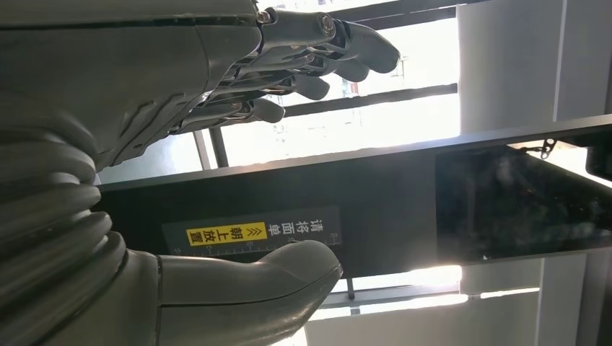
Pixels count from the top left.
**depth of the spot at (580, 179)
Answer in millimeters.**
308 mm

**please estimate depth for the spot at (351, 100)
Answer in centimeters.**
206.5 cm

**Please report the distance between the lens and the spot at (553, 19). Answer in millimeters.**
1616 mm

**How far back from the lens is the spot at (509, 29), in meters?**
1.661 m

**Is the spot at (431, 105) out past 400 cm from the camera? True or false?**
false

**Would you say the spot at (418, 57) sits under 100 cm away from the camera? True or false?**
false

